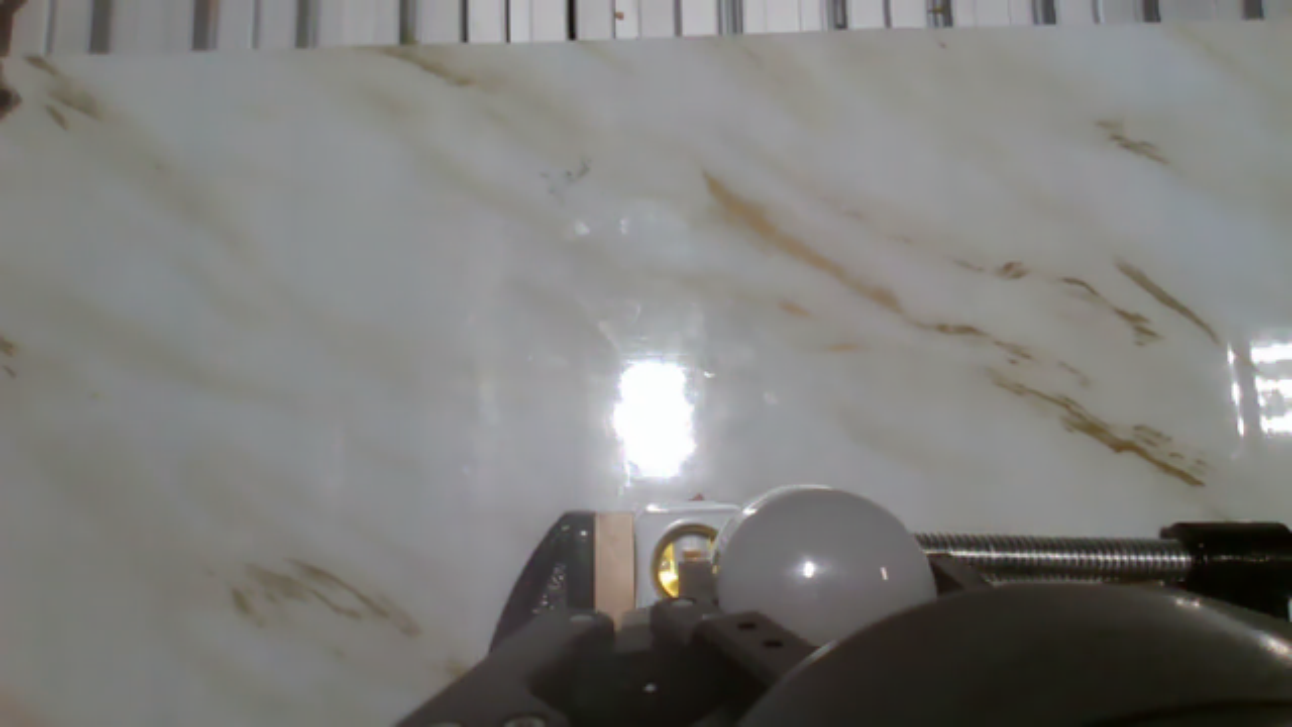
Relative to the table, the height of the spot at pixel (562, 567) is 0.8 inches.
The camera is 14.2 inches above the table.
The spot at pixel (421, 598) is 0.0 inches above the table.
